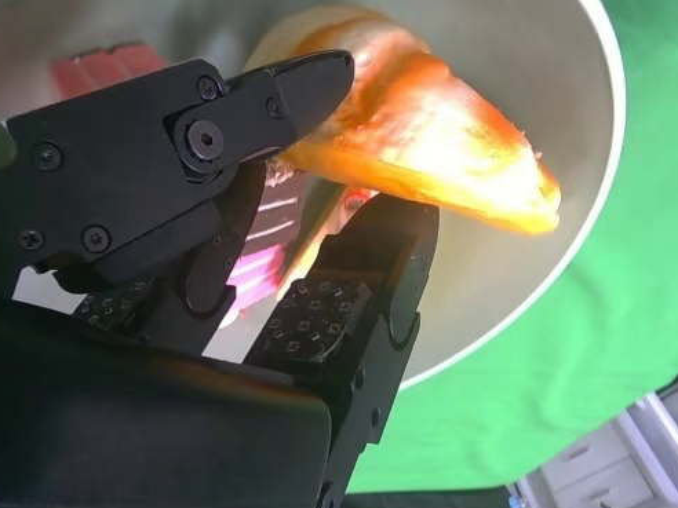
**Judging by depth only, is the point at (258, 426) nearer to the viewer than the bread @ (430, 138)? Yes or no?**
Yes.

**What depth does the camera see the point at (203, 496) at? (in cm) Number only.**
8.4

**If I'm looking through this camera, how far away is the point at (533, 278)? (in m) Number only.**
0.201

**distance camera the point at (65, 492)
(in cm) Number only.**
6.8

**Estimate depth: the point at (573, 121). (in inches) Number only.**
6.7

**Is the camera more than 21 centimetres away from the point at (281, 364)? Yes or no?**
No.

